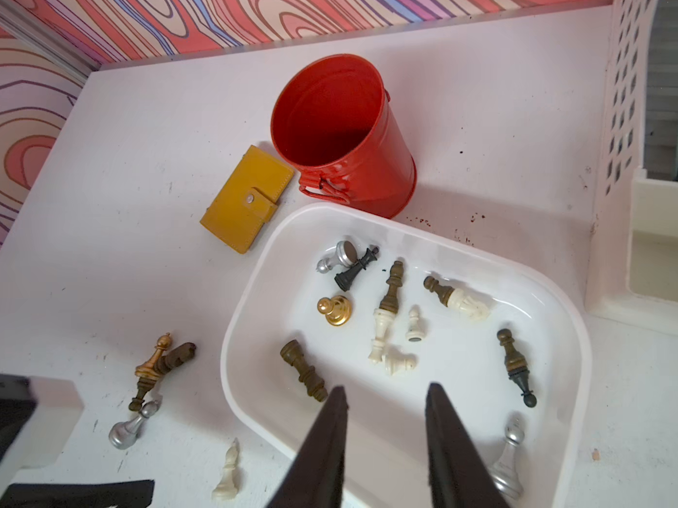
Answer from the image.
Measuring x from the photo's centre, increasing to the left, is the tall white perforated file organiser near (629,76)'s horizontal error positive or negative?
Negative.
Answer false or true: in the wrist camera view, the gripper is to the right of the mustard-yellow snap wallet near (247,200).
True.
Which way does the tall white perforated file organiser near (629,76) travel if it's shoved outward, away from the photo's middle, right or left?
Right.
